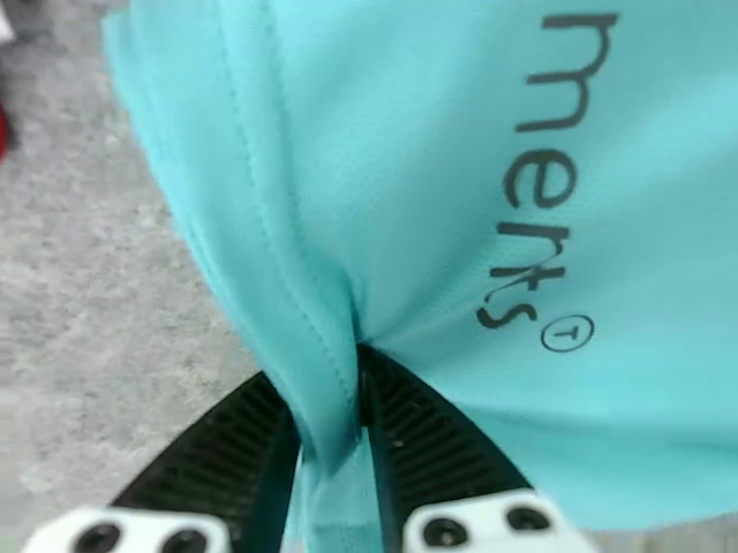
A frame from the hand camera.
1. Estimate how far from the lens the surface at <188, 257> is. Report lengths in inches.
~4.1 in
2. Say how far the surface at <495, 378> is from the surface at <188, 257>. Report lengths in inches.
~3.0 in
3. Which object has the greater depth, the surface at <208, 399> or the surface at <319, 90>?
the surface at <208, 399>
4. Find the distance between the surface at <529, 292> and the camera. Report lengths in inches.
~4.6 in
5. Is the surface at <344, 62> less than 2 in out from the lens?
nope
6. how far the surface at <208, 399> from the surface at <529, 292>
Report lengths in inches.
~3.1 in
